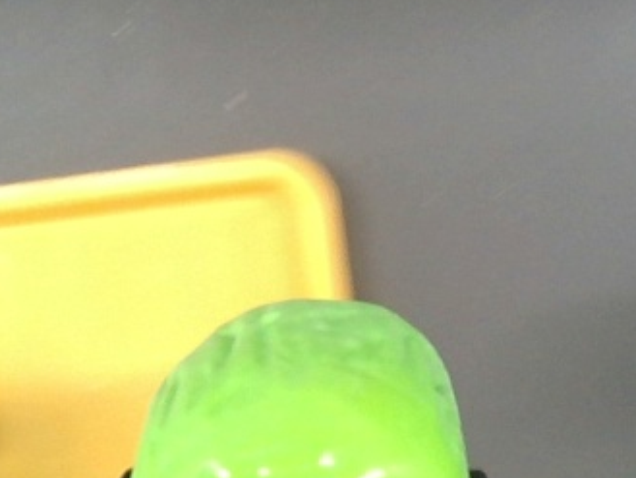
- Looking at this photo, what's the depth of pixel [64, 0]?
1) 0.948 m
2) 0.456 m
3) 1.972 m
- 2
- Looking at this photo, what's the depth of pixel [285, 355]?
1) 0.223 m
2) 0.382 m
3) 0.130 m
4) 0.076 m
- 3
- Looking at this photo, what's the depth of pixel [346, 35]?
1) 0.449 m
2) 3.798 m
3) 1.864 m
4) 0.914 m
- 1
